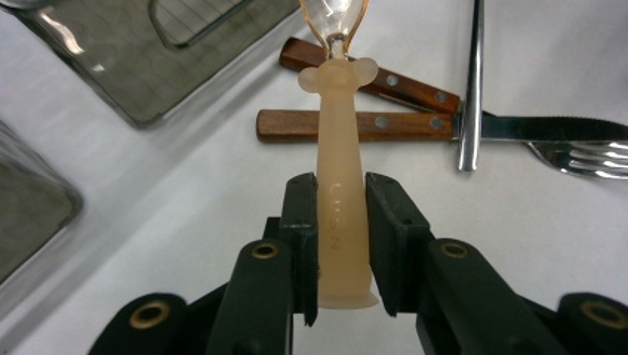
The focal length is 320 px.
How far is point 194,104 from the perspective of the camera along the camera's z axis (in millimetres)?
169

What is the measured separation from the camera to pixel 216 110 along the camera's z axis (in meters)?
0.17

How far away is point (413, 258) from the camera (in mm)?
67

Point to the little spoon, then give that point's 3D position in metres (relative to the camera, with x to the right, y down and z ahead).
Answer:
(339, 184), at (0.007, 0.002, 0.082)

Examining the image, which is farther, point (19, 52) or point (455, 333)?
point (19, 52)

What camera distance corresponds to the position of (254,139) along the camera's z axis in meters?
0.17

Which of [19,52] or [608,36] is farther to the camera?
[608,36]

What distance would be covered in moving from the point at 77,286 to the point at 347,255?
12.8 centimetres

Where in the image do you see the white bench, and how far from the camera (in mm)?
(184, 200), 153 mm

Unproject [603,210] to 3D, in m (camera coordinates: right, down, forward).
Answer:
(0.146, 0.017, 0.161)

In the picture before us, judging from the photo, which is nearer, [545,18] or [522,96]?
[522,96]

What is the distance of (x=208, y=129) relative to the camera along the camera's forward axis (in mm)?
165

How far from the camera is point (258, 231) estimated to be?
0.491ft

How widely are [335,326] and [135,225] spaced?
0.10 meters

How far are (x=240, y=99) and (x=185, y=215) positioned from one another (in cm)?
6.6

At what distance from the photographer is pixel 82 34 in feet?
0.35

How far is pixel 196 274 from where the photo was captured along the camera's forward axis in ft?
0.47

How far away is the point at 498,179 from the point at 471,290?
0.13 m

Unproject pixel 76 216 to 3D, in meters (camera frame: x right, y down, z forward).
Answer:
(-0.110, 0.018, 0.147)
